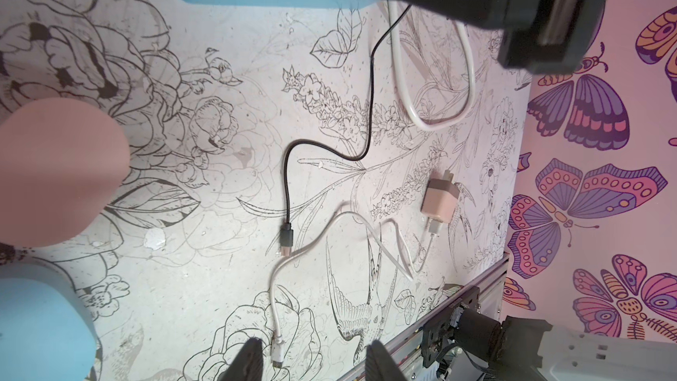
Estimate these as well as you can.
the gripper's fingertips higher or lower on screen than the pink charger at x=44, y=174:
lower
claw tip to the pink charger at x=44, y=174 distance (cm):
12.5
